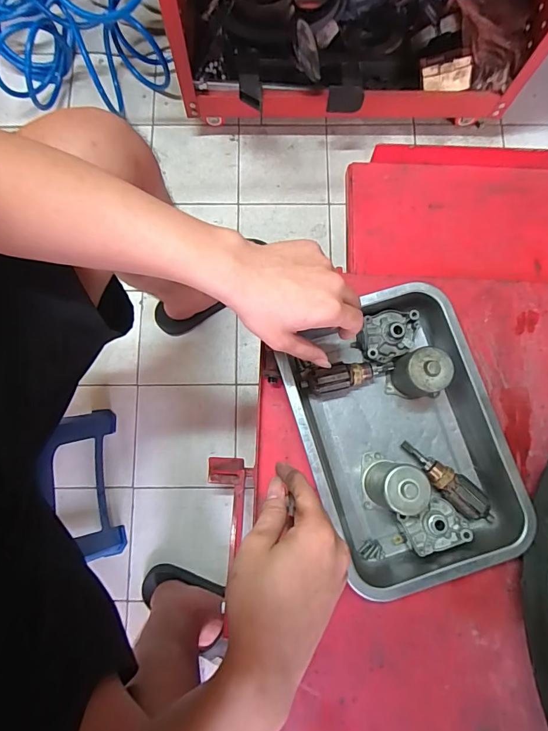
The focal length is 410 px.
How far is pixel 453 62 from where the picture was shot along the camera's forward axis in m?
0.771

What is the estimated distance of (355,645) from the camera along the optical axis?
0.455 m

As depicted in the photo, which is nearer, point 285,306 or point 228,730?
point 228,730

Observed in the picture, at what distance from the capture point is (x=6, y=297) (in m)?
0.360

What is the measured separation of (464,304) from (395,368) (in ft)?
0.421

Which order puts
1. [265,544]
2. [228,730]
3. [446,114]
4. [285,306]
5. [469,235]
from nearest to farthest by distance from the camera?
[228,730]
[265,544]
[285,306]
[469,235]
[446,114]

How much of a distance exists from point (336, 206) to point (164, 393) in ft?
1.777

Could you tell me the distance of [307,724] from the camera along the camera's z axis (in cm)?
44.2

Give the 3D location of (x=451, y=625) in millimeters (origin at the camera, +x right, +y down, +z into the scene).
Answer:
(195, 285, 461)

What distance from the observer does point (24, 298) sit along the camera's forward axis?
1.193 feet

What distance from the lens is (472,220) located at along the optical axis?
1.797ft

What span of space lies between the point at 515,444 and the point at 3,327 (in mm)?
560

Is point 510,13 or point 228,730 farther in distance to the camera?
point 510,13

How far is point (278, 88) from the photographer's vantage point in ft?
2.682

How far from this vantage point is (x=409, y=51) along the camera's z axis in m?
0.805

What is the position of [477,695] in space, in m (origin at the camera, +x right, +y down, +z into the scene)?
(0.215, 0.348, 0.447)

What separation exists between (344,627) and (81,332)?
0.418 meters

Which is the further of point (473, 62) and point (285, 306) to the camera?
point (473, 62)

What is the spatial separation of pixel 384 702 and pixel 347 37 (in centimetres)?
112.7

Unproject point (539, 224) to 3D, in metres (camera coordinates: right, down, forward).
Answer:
(0.360, -0.192, 0.559)

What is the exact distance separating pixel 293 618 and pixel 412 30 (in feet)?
3.528

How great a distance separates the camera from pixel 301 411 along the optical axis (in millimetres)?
453

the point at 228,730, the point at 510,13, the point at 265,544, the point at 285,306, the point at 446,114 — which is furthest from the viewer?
the point at 446,114
